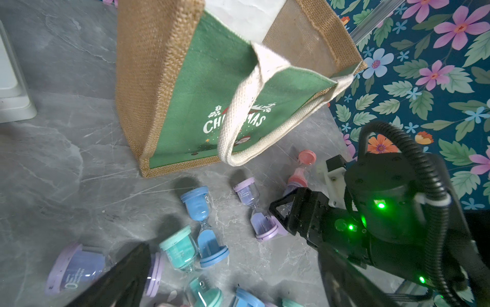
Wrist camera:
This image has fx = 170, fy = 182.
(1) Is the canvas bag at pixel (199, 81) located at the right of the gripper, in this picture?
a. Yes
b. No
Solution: b
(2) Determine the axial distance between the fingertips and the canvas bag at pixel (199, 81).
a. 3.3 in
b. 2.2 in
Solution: a
